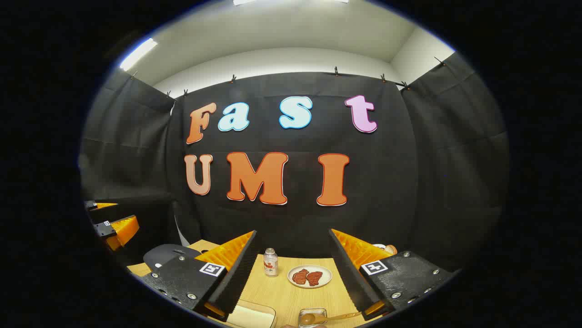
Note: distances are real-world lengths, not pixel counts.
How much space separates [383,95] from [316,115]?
0.537 m

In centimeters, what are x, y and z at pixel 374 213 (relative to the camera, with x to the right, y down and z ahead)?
(46.1, 29.7, 68.1)

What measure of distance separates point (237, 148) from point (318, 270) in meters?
0.846

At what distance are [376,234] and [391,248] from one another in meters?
0.329

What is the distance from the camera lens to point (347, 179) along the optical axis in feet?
2.355

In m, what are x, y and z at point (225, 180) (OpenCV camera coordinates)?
(-0.382, 0.089, 0.768)

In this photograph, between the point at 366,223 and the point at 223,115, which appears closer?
the point at 366,223

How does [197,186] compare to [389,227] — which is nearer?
[389,227]

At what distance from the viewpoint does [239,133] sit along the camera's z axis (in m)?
0.784

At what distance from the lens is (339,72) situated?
834 millimetres

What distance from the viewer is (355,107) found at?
745 mm

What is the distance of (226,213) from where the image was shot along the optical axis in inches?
30.01

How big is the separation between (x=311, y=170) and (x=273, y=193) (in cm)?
23.8

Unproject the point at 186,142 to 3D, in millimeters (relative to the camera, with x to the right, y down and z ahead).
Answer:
(-705, -182, 775)

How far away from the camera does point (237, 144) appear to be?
77.9cm

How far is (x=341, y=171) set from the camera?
72.3 cm

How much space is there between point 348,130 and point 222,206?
874mm

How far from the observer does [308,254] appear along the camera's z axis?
0.707 metres

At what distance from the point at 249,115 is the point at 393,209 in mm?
1057

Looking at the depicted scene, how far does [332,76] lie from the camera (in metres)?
0.774
